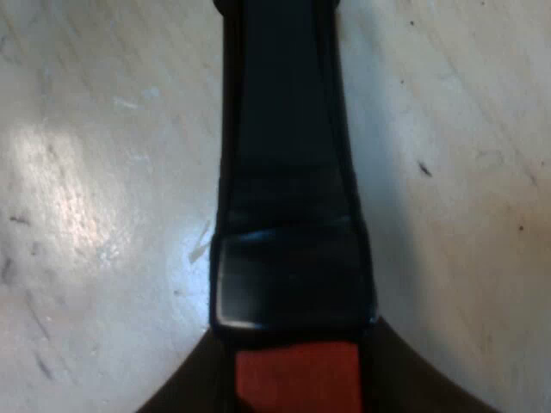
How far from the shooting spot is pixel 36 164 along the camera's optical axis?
12.2cm

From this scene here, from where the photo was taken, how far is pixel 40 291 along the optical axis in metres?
0.121

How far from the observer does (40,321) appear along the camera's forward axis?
12.0 cm

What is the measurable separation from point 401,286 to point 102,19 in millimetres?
94

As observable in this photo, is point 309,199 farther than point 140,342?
No

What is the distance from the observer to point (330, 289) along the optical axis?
0.081 metres

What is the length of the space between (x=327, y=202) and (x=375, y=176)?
0.042 metres

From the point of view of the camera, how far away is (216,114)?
4.87 inches

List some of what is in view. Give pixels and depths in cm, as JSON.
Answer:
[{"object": "handle", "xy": [293, 215], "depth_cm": 8.5}]

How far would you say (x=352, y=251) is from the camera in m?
0.083

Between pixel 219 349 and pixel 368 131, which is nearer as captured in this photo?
pixel 219 349

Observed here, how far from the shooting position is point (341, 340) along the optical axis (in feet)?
0.260

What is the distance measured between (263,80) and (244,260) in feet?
0.107

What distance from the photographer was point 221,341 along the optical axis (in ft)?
0.267

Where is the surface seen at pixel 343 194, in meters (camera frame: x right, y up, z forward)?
(0.010, 0.004, 0.086)

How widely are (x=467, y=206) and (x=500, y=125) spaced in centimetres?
2.1

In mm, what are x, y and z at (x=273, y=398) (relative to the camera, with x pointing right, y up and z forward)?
(-1, -27, 77)
